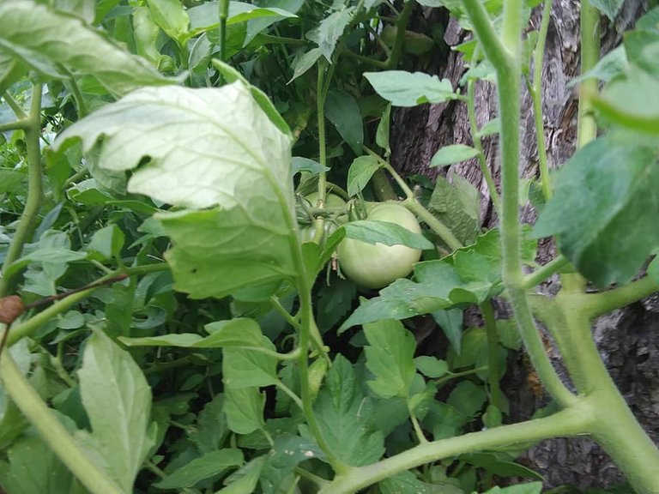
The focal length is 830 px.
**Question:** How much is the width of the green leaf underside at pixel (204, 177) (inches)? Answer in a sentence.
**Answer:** The green leaf underside at pixel (204, 177) measures 2.6 inches across.

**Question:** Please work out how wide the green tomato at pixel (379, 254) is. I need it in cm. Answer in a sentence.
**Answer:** The green tomato at pixel (379, 254) has a width of 6.8 centimeters.

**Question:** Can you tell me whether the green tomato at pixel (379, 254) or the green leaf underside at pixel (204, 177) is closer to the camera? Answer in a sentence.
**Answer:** In the comparison between the green tomato at pixel (379, 254) and the green leaf underside at pixel (204, 177), the closer to the camera is the green leaf underside.

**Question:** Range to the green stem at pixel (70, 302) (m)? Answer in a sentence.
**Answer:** The green stem at pixel (70, 302) has a depth from the camera of 0.505 meters.

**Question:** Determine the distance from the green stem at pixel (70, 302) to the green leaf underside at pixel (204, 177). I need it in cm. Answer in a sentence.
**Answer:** The green leaf underside at pixel (204, 177) lies at a distance from the green stem at pixel (70, 302) of about 19.1 centimeters.

